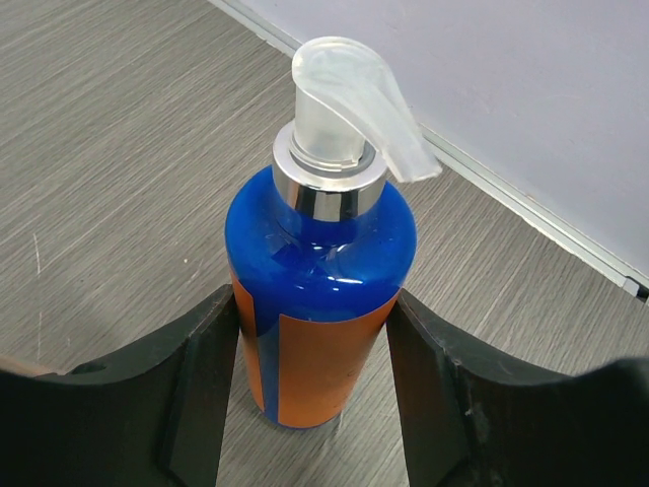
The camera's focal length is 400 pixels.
The z-distance from the camera to the orange label at (327, 365) is 13.2 centimeters.
Centering the tool tip on the orange label at (327, 365) calls for a sideways translation of 0.5 centimeters to the right.
